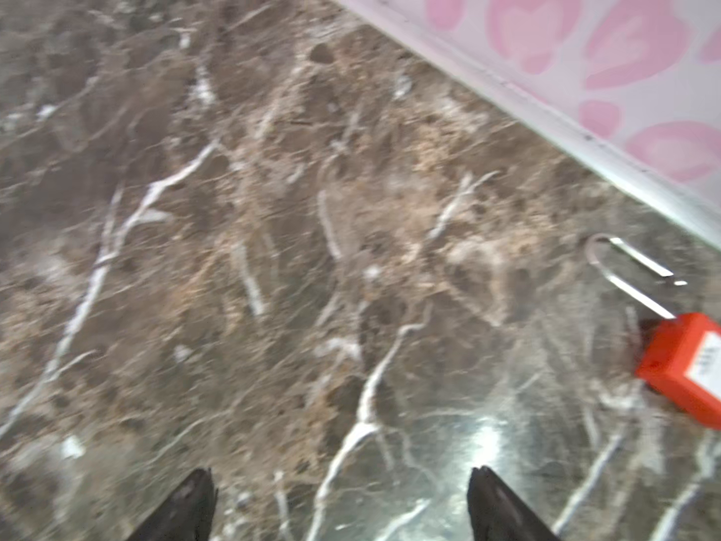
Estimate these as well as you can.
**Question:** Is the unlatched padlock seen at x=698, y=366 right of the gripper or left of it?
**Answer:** Right

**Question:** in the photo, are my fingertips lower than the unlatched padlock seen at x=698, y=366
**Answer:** Yes

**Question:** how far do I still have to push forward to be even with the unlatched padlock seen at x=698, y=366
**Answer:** About 7.2 cm

